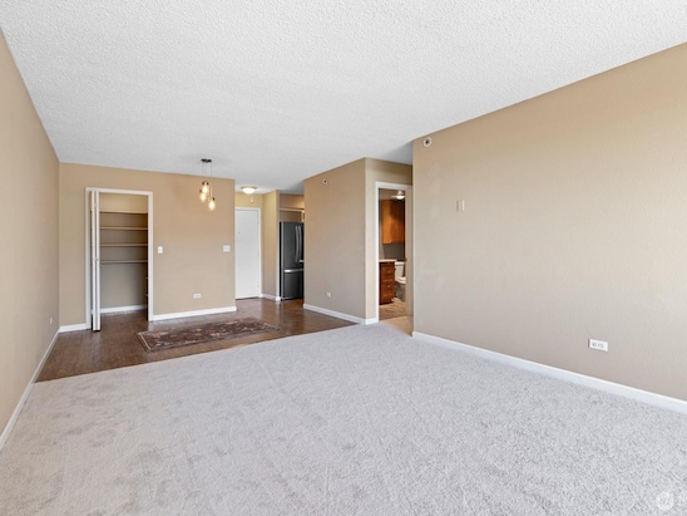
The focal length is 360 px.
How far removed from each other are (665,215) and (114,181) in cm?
705

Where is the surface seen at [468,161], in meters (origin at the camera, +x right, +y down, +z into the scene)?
(1.43, -1.10, 4.06)

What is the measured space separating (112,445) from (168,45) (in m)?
2.63

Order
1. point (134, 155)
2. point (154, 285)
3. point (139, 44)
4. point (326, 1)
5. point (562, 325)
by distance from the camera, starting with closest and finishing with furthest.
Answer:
point (326, 1), point (139, 44), point (562, 325), point (134, 155), point (154, 285)

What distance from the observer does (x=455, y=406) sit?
273 centimetres

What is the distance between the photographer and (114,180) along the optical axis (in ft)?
19.4

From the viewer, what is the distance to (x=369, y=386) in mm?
3137

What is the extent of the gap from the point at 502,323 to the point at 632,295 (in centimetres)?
118

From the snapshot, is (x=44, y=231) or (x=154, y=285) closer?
(x=44, y=231)

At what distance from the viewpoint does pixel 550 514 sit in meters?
1.62

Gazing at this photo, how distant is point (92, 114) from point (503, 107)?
4206mm

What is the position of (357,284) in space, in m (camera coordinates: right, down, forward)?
(0.23, 0.42, 5.70)

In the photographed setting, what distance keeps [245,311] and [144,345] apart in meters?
2.45

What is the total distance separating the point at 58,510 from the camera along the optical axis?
1.69 meters

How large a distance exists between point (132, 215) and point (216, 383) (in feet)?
16.8

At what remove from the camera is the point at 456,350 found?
164 inches

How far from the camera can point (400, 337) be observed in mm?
4800

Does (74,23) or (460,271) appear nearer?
(74,23)

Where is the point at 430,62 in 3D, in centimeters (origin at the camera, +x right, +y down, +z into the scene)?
(66, -148, 269)

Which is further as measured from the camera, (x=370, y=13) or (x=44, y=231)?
(x=44, y=231)

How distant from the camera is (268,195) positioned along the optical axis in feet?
28.1

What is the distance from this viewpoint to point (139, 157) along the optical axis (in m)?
5.32

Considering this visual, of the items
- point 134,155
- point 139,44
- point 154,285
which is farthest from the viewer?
point 154,285
